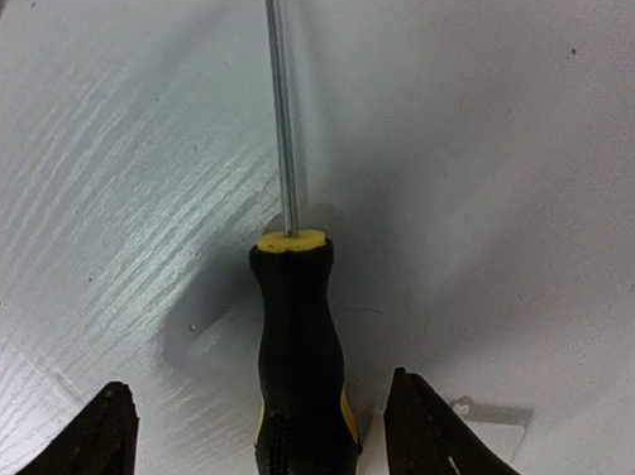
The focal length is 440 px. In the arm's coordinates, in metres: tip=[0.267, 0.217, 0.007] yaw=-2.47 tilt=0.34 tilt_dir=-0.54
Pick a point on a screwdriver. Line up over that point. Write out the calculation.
Screwdriver: pixel (306, 438)
Spot straight below the gripper: (260, 405)
Error right in the image ≈ 0.011 m
Error up in the image ≈ -0.002 m
Image right, in the arm's axes = (cos(yaw), sin(yaw)) = (cos(-2.47), sin(-2.47)) = (-0.783, -0.622)
Image up, in the arm's axes = (-sin(yaw), cos(yaw)) = (0.622, -0.783)
Move = error right × image right + error up × image up = 0.011 × (-0.783, -0.622) + (-0.002) × (0.622, -0.783) = (-0.010, -0.005) m
New position = tip + move = (0.267, 0.217) + (-0.010, -0.005) = (0.257, 0.212) m
Length of the move = √((-0.010)² + (-0.005)²) = 0.011 m
Lined up to begin with (within 0.02 m)? 0.011 < 0.02, so yes
